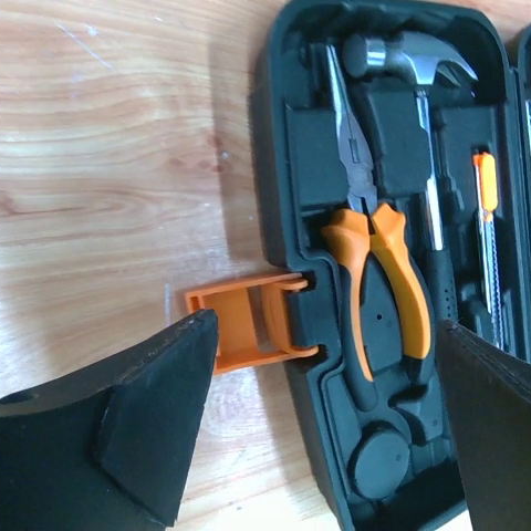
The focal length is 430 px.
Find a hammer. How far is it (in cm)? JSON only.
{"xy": [412, 55], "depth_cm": 20.2}
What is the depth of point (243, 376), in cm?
19.4
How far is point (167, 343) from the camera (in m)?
0.11
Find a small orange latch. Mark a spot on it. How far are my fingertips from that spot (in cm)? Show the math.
Where the fingertips would meet: pixel (324, 323), depth ≈ 14.9 cm
Small orange latch: pixel (242, 349), depth ≈ 18.7 cm
Forward = object depth - fingertip depth = 18.7 - 14.9 = 3.8 cm
Right of the fingertips ≈ -3.5 cm
Down from the fingertips ≈ 1.6 cm
Distance = sqrt(forward^2 + right^2 + down^2) = sqrt(3.8^2 + (-3.5)^2 + 1.6^2) = 5.4 cm
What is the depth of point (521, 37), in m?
0.23
